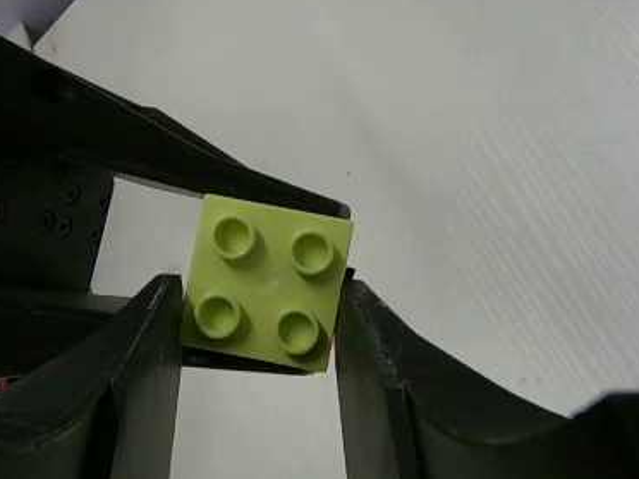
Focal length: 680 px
Operator: Which is closer: point [318, 466], point [265, 323]?
Robot: point [265, 323]
Operator: How much more distant from the viewpoint is point [442, 6] than point [85, 224]? Roughly is fine. Don't use digits.
Robot: two hundred seven millimetres
Operator: How far away does point [91, 258] sit from the point where this was shot? Roughly is fine. Don't use digits.
Robot: one hundred ninety-nine millimetres
Operator: How far into the scene is point [389, 394], counting from the camera? Roughly is fine. Don't use digits.
Robot: eighty-four millimetres
Operator: Can you measure point [389, 394] to point [85, 224]? Roughly is fine. Don't use digits.
Robot: one hundred thirty-five millimetres
Operator: camera to point [583, 115] distance pls
Roughly is fine. Don't use digits.
Robot: three hundred forty-four millimetres
Operator: distance from point [442, 6] to point [265, 323]? Roughly is fine. Don't use digits.
Robot: three hundred fifteen millimetres
